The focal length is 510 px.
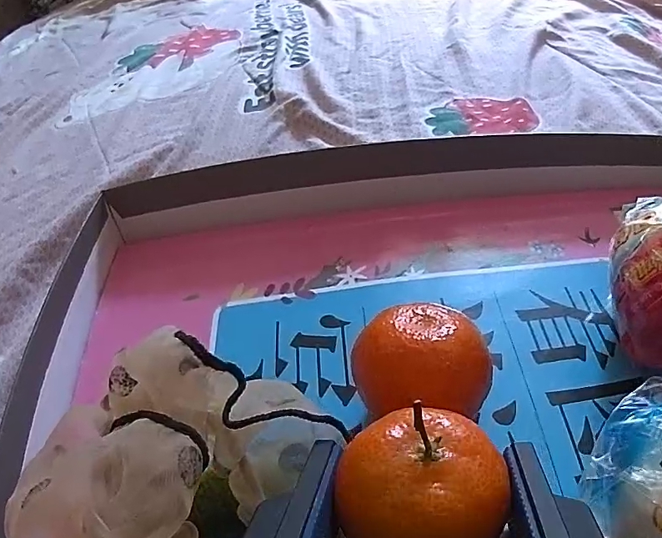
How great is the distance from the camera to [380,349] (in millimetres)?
138

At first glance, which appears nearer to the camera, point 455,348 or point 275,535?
point 275,535

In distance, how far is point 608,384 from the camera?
5.94 inches

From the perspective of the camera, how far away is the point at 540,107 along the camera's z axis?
30.0 centimetres

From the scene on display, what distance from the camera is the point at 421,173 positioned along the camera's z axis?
229 mm

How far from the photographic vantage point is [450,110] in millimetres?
303

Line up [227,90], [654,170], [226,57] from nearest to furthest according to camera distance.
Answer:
[654,170]
[227,90]
[226,57]

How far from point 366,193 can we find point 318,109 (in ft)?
0.347

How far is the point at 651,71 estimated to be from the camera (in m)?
0.340

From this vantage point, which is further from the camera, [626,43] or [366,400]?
[626,43]

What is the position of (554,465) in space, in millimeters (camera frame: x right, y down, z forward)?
(65, 58, 133)

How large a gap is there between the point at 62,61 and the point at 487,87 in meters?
0.437

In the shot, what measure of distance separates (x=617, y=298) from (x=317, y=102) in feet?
0.755

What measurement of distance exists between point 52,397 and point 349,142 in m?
0.200

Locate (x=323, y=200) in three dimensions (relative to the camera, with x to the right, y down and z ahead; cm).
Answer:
(-0.4, -3.1, 23.4)

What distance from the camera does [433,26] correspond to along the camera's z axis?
16.23 inches

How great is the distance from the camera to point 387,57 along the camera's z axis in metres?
0.365

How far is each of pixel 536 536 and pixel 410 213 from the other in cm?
17.0

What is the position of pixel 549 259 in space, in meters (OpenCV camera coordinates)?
(0.089, -0.005, 0.197)

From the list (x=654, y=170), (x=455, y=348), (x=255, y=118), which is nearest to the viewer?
(x=455, y=348)

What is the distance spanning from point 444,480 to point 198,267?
0.519 feet

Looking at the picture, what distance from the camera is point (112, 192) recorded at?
0.752ft

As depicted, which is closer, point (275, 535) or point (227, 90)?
point (275, 535)
